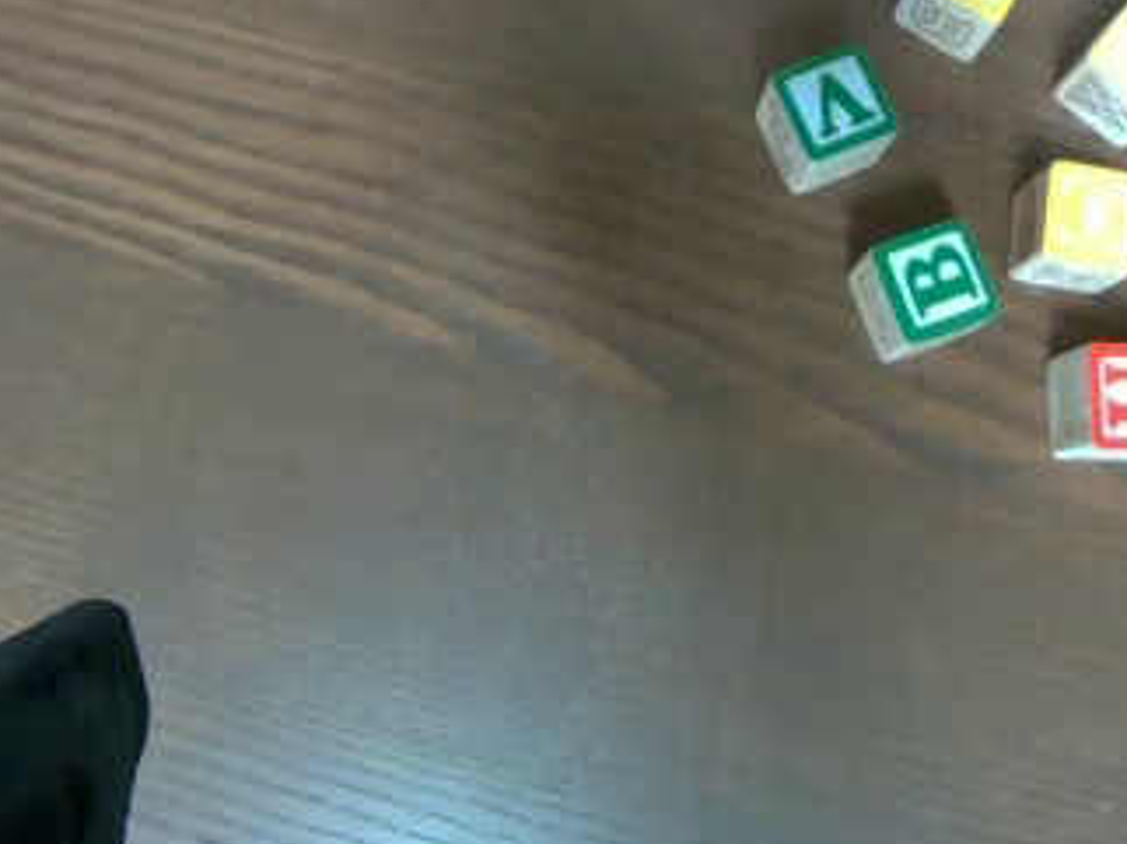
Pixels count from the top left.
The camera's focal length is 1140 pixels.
> Looking at the pale block located at column 824, row 106, how wide is it?
About 3.8cm.
> Can you tell how far the pale block located at column 824, row 106 is from the camera?
The pale block located at column 824, row 106 sits about 33.1cm away.
